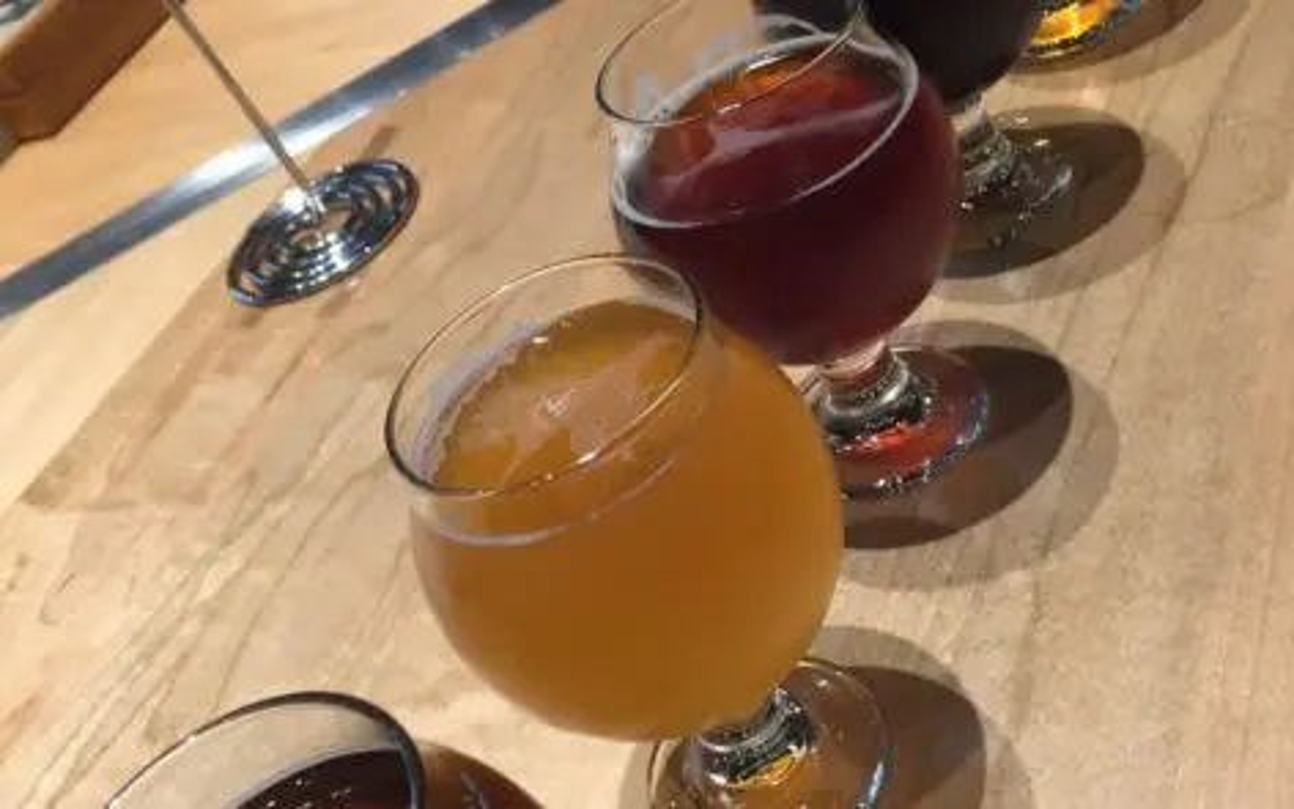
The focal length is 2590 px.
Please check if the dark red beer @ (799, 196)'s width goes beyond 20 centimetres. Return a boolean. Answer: false
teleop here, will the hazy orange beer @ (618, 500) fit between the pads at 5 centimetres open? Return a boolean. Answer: false
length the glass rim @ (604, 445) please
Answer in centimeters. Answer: 5.9 centimetres
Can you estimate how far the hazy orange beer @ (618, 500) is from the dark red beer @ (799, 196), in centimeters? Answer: 9.1 centimetres
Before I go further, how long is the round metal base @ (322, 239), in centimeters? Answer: 5.9 centimetres
